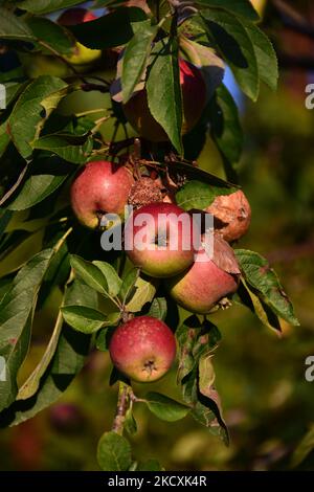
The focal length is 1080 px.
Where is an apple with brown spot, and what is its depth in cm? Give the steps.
Pixel: (206, 278)
Endpoints: (180, 305), (232, 250)
Size in pixels = √((232 − 180)² + (305 − 250)²) = 76 px
True size ≈ 6.2 cm
Depth = focal length × true size / size in pixels = 1080 × 6.2 / 76 = 88.1 cm
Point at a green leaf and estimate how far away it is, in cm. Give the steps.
Pixel: (200, 373)
Endpoints: (189, 316), (225, 442)
Size in pixels = √((225 − 189)² + (442 − 316)²) = 131 px
True size ≈ 11.1 cm
Depth = focal length × true size / size in pixels = 1080 × 11.1 / 131 = 91.5 cm
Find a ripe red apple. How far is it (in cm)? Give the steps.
Pixel: (188, 102)
Endpoints: (133, 127), (204, 83)
Size in pixels = √((204 − 133)² + (127 − 83)²) = 84 px
True size ≈ 7.3 cm
Depth = focal length × true size / size in pixels = 1080 × 7.3 / 84 = 93.9 cm
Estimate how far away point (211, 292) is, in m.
0.88
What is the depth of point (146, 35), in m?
0.85
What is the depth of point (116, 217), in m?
0.91
